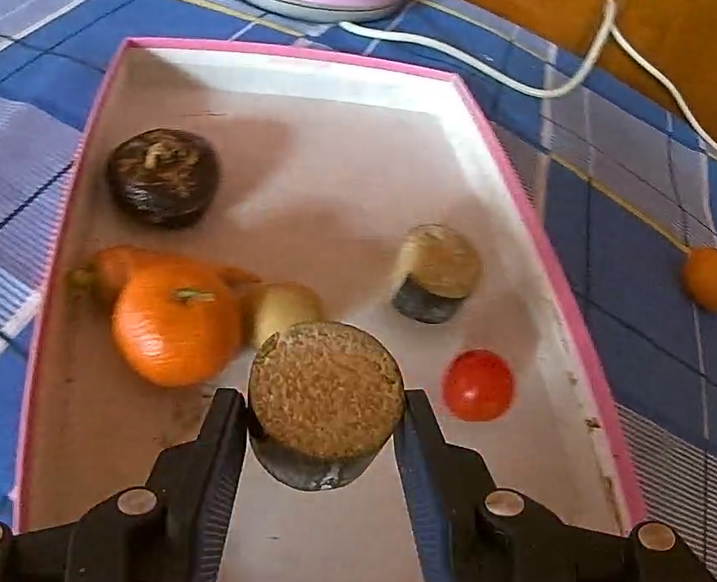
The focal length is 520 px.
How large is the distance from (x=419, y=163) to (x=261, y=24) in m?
0.16

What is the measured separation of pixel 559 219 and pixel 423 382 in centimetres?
14.6

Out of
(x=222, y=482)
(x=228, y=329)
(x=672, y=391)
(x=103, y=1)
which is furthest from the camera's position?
(x=103, y=1)

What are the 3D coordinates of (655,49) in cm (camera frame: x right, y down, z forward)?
(30.2, -23.4, 41.4)

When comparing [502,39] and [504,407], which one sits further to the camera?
[502,39]

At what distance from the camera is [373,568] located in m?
0.14

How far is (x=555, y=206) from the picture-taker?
28.0 cm

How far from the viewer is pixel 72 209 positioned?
0.512 feet

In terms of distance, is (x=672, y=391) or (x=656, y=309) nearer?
(x=672, y=391)

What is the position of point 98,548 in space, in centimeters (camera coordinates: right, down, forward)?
(-3.6, 3.8, 6.1)

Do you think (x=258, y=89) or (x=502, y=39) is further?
(x=502, y=39)

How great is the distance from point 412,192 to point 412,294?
0.236 feet

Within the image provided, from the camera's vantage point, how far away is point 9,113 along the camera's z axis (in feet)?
0.69

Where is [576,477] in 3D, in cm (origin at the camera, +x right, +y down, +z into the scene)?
(8.3, 7.1, 17.5)

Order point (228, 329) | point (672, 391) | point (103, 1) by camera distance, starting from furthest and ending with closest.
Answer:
1. point (103, 1)
2. point (672, 391)
3. point (228, 329)

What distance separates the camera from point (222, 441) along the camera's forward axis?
0.302ft

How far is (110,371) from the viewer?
0.15 m

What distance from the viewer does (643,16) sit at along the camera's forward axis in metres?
0.40

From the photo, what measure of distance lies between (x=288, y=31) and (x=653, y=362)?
0.981 ft

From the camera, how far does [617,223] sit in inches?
11.65

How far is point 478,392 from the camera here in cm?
16.7

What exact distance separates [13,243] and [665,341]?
0.32 meters

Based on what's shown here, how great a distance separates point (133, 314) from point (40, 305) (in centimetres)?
2.9
